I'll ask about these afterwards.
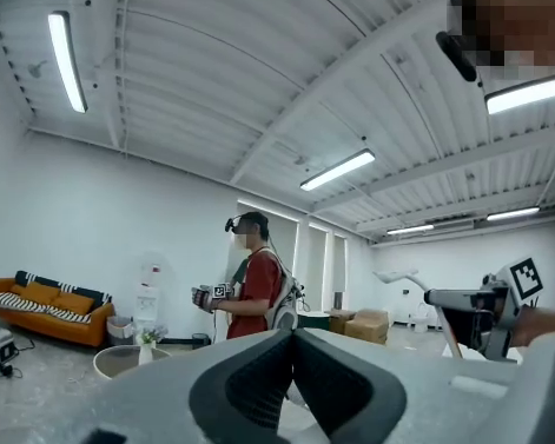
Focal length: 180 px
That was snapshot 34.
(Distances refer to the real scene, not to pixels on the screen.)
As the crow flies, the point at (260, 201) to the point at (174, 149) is 186 centimetres.
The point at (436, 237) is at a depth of 374 centimetres.
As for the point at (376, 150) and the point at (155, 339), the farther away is the point at (376, 150).
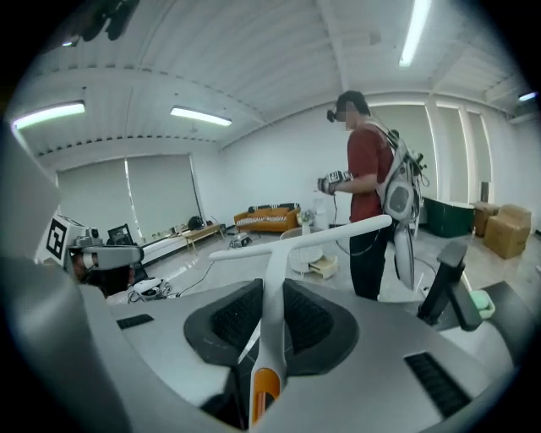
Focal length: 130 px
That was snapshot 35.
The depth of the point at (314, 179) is 277 centimetres.
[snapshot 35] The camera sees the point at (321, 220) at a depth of 261 centimetres.
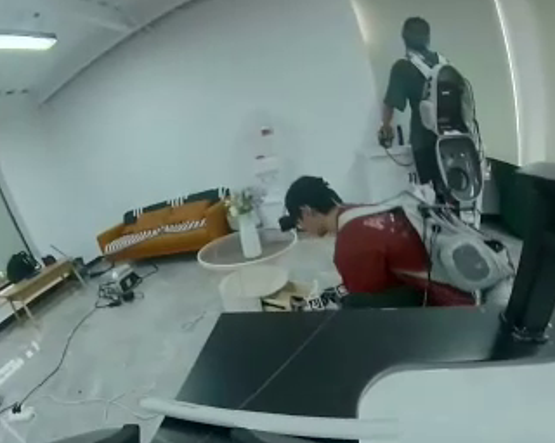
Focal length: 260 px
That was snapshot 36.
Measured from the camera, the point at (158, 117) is 298 centimetres away.
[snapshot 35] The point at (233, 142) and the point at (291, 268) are 393 centimetres apart.
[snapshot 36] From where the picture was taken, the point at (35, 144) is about 288 centimetres away.
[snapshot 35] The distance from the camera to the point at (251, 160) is 346 centimetres.
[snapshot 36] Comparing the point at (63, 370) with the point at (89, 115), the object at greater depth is the point at (89, 115).
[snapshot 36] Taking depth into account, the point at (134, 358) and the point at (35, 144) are 372 centimetres apart.
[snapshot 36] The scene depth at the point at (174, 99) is 291 centimetres.
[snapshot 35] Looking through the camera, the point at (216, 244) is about 303 centimetres away.
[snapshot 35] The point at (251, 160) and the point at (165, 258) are 349 centimetres apart.
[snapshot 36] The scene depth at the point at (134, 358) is 131 centimetres.
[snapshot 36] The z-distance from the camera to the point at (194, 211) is 300 centimetres.
